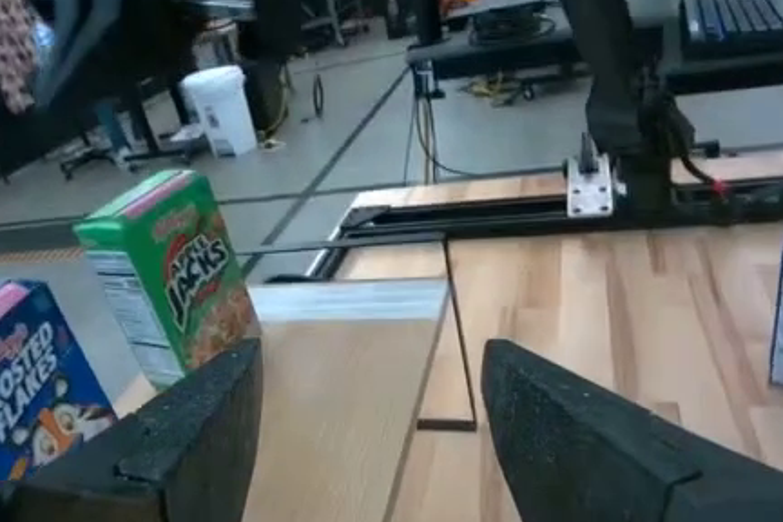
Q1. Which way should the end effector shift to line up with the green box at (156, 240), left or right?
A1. left

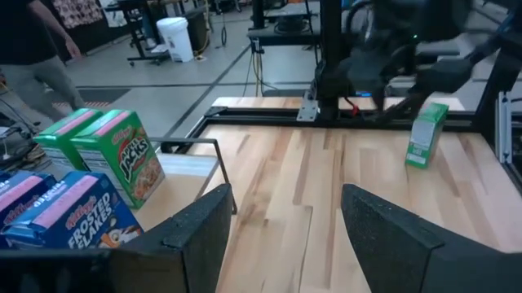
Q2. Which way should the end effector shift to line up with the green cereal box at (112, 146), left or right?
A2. left

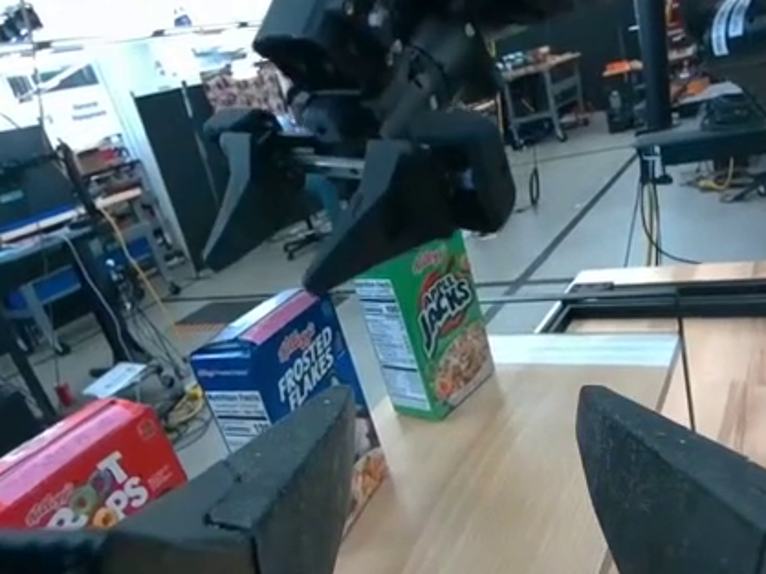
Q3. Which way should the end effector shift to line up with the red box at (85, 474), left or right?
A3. left

